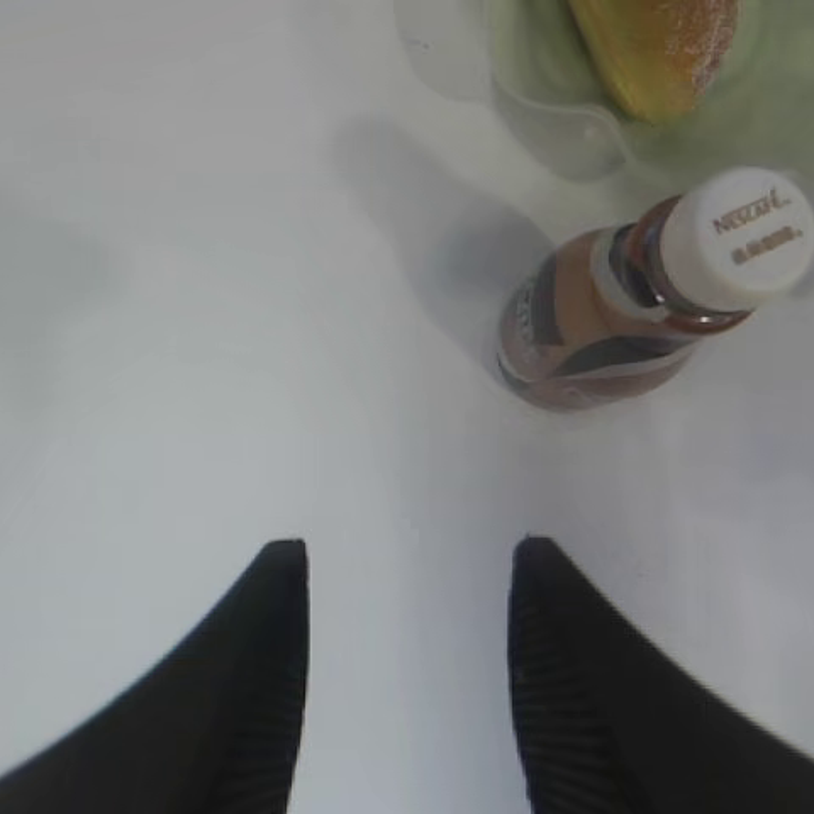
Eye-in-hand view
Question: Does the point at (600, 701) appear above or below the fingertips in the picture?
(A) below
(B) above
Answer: A

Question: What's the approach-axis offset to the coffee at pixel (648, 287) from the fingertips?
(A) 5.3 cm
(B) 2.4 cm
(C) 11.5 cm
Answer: C

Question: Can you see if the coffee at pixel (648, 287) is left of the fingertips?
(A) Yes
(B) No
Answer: B

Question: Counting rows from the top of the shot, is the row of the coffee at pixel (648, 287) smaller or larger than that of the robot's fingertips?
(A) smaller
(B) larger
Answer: A

